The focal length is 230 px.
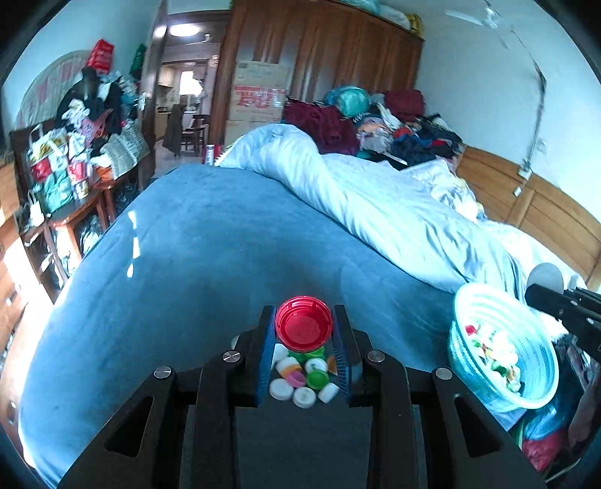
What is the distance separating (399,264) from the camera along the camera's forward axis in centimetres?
65.1

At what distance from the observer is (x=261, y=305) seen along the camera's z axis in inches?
16.54

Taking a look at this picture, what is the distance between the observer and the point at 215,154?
1605 millimetres

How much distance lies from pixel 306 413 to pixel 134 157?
70.85 inches

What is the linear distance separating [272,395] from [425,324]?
0.375 m

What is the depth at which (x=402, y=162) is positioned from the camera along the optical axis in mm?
1432

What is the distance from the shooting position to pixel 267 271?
507mm

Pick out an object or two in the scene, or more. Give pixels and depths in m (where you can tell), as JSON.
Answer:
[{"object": "cluttered wooden table", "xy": [71, 210]}, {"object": "red bottle cap", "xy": [303, 320], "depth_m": 0.112}, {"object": "pale blue quilt", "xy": [375, 203], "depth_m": 0.825}, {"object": "light teal plastic basket", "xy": [471, 312], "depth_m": 0.446}]

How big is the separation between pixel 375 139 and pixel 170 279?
174.6 centimetres

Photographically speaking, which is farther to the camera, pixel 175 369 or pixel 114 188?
pixel 114 188

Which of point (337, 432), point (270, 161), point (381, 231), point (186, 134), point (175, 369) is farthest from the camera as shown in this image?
point (186, 134)

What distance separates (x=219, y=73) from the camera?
1347 mm

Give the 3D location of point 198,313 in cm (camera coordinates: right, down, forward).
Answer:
(-17.9, 10.4, 36.6)

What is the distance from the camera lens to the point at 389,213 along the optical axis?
2.537 feet

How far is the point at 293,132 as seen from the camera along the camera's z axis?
1060 mm

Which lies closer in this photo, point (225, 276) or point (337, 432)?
point (337, 432)

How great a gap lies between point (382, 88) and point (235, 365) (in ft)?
8.208

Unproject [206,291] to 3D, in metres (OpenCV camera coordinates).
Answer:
(-0.182, 0.072, 0.414)
